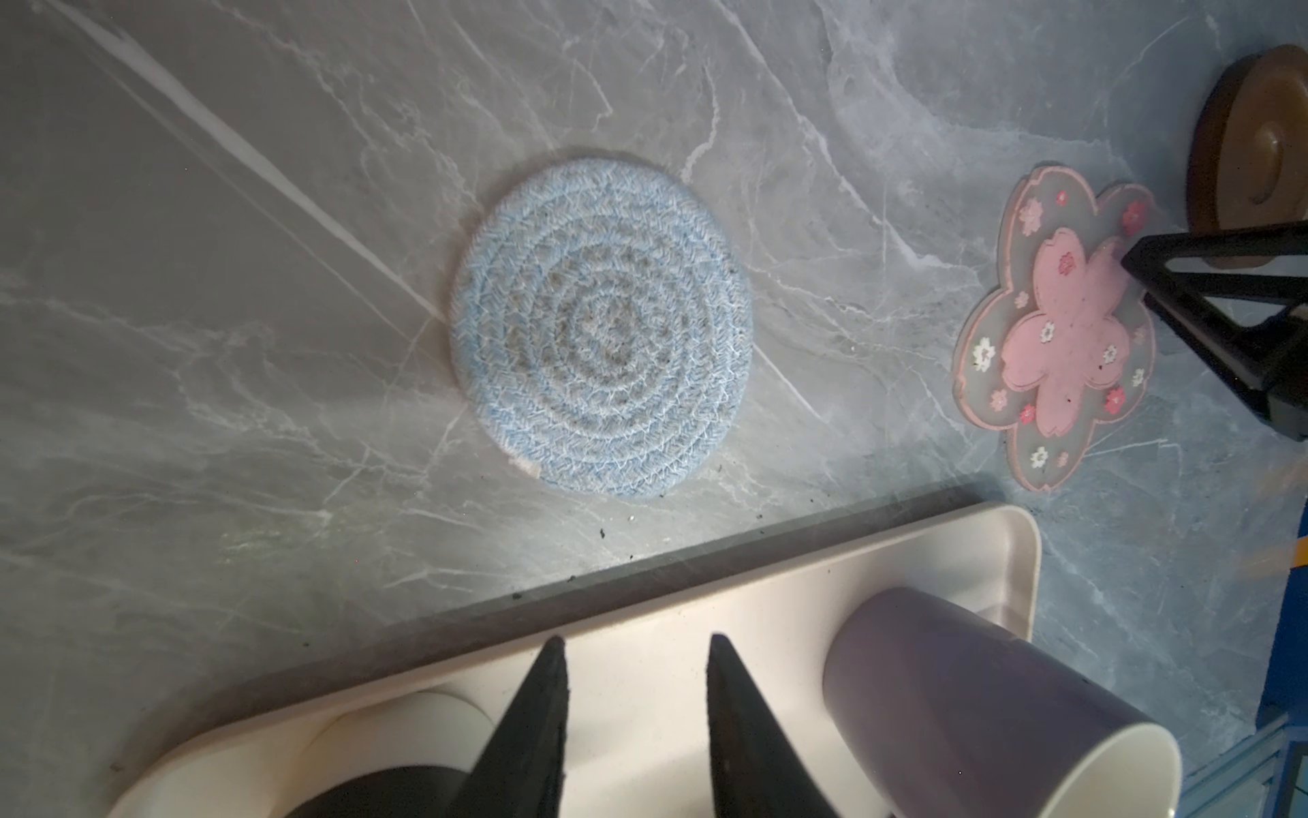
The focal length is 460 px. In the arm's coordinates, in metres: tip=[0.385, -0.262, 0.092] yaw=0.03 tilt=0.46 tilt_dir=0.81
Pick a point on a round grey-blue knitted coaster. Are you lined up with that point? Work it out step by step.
Round grey-blue knitted coaster: at (601, 333)
Going straight down, the gripper lands at: (563, 520)
Gap right in the image ≈ 0.013 m
Gap up in the image ≈ 0.062 m
Image right, in the arm's axes = (cos(yaw), sin(yaw)) = (cos(0.03), sin(0.03)) = (1.000, 0.030)
Image up, in the arm's axes = (-sin(yaw), cos(yaw)) = (-0.030, 1.000)
Move = gap right × image right + gap up × image up = 0.013 × (1.000, 0.030) + 0.062 × (-0.030, 1.000) = (0.011, 0.062) m
New position = tip + move = (0.385, -0.262) + (0.011, 0.062) = (0.396, -0.200) m
Distance to move = √(0.011² + 0.062²) = 0.063 m
Lined up (within 0.02 m)? 0.063 ≥ 0.02, so no
